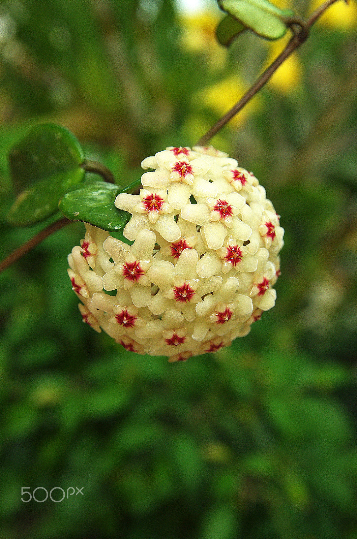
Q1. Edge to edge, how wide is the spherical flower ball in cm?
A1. 6.9

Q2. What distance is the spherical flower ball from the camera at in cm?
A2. 17.9

